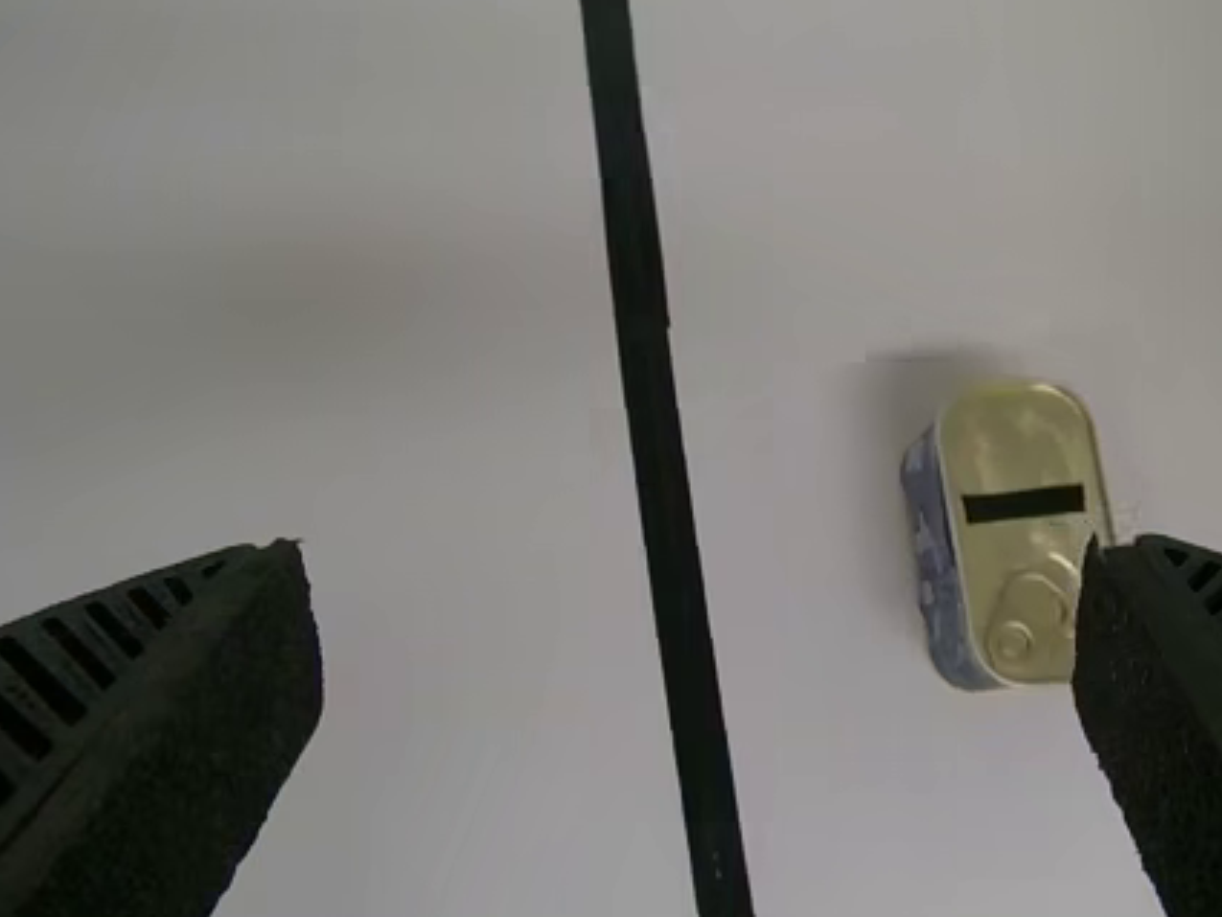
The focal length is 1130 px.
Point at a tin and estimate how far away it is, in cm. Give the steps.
Location: (1019, 533)
Endpoints: (987, 380), (1034, 684)
Apparent size = sqrt((1034 - 987)**2 + (684 - 380)**2) = 308 px
Real size ~ 10.0 cm
Depth = focal length * real size / apparent size = 1130 * 10.0 / 308 = 36.7 cm
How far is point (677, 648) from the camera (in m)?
0.381
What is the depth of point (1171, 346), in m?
0.450
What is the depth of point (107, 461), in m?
0.359
